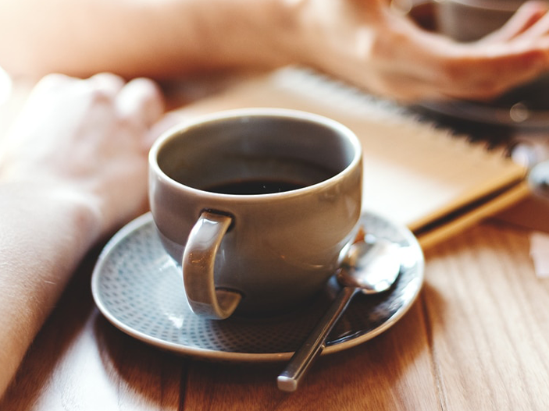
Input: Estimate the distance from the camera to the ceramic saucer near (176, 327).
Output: approx. 41.8 cm
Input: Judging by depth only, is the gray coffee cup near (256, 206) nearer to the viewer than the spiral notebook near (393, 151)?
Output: yes
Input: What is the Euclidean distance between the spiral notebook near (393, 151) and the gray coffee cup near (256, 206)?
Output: approx. 20.7 cm
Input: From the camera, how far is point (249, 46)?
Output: approx. 74.4 cm
